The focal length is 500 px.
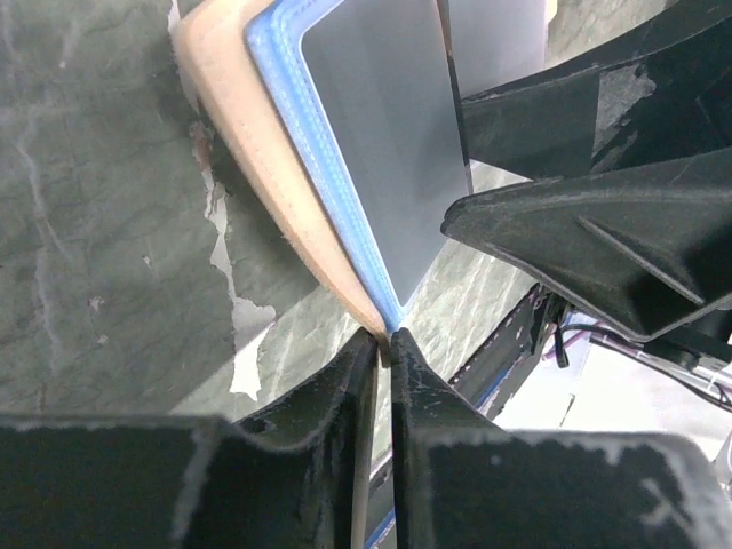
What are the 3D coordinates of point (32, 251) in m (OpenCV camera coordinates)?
(-0.060, -0.004, 0.094)

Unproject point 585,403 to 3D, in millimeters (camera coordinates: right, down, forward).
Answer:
(472, 277, 1025)

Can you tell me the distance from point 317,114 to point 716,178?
0.094 m

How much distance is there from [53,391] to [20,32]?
6.8cm

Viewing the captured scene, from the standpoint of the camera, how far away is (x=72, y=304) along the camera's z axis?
0.103 m

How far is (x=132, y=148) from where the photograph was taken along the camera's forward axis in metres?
0.101

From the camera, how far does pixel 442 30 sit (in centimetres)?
13.5

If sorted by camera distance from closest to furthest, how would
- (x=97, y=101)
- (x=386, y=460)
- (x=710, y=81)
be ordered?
(x=97, y=101) → (x=710, y=81) → (x=386, y=460)

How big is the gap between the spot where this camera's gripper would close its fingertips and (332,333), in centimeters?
3.6

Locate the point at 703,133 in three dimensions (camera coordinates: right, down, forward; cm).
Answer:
(10.9, -4.6, 15.0)

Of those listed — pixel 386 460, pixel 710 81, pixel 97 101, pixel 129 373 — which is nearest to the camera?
pixel 97 101

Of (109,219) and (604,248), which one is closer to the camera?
(109,219)

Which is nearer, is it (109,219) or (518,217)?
(109,219)

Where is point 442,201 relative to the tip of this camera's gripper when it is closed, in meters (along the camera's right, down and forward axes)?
(0.019, -0.042, 0.011)

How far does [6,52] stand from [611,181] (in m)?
0.125

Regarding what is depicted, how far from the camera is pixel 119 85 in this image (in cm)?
9.4

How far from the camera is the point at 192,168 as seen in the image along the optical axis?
4.43 inches

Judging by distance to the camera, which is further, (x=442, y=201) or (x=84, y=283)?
(x=442, y=201)

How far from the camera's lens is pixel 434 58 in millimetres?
135

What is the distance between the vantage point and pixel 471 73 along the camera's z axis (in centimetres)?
15.7

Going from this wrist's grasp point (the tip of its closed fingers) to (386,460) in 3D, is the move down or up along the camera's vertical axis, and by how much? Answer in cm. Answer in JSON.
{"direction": "down", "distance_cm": 8.2}

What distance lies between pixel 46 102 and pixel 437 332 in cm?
20.5

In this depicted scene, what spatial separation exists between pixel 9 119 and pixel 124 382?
6.2 cm

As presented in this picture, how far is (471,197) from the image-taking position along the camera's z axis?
0.130 m

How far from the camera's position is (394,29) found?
11.7 cm

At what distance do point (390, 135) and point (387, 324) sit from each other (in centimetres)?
5.1

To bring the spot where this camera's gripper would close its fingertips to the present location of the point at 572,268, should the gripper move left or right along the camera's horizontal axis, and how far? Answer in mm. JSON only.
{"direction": "right", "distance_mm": 57}
